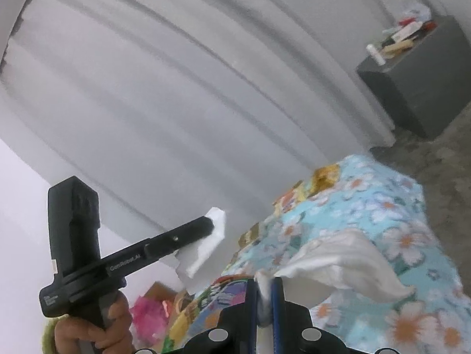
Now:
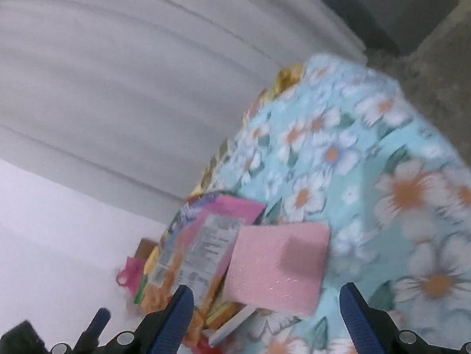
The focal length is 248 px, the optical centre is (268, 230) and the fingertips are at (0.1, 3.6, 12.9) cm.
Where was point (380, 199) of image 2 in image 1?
[385, 330]
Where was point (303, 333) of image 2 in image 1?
out of view
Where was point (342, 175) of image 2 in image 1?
[359, 301]
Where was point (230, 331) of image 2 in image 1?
out of view
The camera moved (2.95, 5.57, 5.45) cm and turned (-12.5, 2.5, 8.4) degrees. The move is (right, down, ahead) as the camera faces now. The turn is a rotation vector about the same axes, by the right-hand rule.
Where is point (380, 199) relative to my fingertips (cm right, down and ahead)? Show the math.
Match in image 1: (385, 330)
Lens distortion: too large to triangulate
Depth by eye ≈ 17.0 cm
Right of the camera ≈ 8.4 cm
Down from the camera ≈ -2.3 cm
From the fingertips = (right, down, depth) − fingertips = (8.4, -2.3, 17.0) − (0.1, 3.6, 12.9) = (8.3, -5.9, 4.1) cm
Between the fingers? no
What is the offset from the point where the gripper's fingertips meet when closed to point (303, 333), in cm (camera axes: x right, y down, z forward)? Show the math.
Match in image 1: out of view, so can't triangulate
Depth by eye ≈ 18.6 cm
Right of the camera ≈ 2.8 cm
Down from the camera ≈ 8.3 cm
From the fingertips = (right, down, depth) − fingertips = (2.8, 8.3, 18.6) − (0.1, 3.6, 12.9) = (2.7, 4.7, 5.7) cm
Between the fingers? no
